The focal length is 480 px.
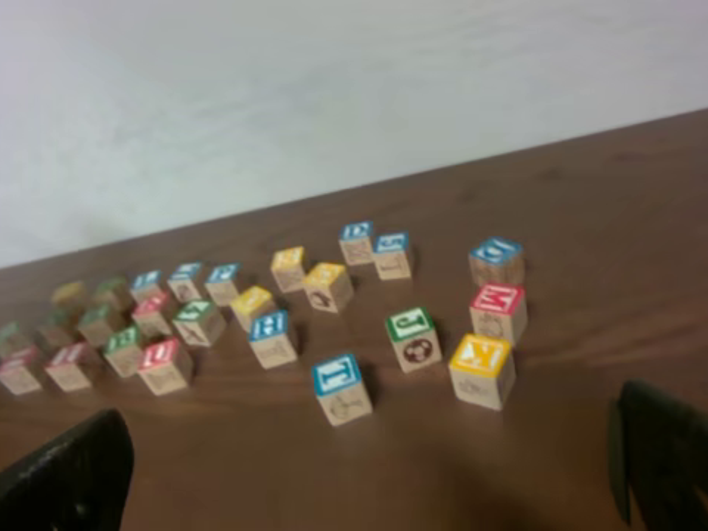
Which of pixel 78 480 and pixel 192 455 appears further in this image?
pixel 192 455

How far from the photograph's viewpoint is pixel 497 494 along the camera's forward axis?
252mm

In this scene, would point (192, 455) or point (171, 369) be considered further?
point (171, 369)

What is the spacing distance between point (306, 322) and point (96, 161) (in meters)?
0.43

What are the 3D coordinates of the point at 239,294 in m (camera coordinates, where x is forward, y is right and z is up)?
(0.474, -0.113, -0.028)

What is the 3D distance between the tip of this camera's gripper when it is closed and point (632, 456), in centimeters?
5.2

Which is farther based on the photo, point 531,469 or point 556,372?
point 556,372

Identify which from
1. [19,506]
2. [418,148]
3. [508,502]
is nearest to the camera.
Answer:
[19,506]

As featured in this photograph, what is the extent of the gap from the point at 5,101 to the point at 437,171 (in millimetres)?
566

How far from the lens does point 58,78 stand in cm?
59.2

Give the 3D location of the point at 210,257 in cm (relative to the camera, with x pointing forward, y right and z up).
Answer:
(58.8, -17.6, 1.0)

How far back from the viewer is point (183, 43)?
21.75 inches

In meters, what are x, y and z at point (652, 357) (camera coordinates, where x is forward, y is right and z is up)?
(0.292, 0.184, -0.057)

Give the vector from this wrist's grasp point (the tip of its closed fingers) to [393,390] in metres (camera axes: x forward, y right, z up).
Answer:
(0.237, 0.027, -0.052)

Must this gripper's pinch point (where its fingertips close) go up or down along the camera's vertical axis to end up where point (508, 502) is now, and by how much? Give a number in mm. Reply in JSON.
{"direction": "down", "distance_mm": 89}

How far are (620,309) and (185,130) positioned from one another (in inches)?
20.94

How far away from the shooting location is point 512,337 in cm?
32.8

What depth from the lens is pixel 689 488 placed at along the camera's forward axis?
0.249ft

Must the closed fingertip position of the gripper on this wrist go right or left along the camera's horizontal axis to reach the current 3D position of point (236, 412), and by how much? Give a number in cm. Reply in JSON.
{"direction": "left", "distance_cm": 8.8}

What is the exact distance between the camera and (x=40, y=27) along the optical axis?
0.56m

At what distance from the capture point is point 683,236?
0.37m

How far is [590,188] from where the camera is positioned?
0.47m

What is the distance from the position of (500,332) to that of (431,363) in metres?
0.05

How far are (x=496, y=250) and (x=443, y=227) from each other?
0.12m

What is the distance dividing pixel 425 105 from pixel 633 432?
0.52 metres

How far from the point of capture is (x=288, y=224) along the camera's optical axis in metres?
0.60

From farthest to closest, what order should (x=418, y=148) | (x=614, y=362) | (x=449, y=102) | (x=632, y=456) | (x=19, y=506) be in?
(x=418, y=148) → (x=449, y=102) → (x=614, y=362) → (x=632, y=456) → (x=19, y=506)
